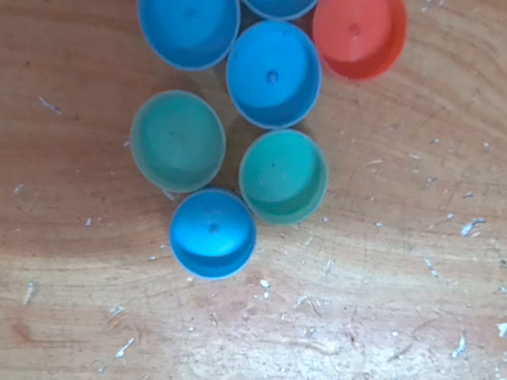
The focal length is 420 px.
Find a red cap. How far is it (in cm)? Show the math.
Pixel: (362, 9)
Opposite edges: (313, 18), (405, 29)
Size in the image = sqrt((405 - 313)**2 + (29 - 18)**2) = 93 px
Real size ~ 2.6 cm
Depth = focal length * real size / size in the image = 420 * 2.6 / 93 = 11.7 cm
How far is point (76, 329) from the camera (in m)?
0.141
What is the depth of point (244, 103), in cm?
12.4
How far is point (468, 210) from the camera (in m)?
0.143
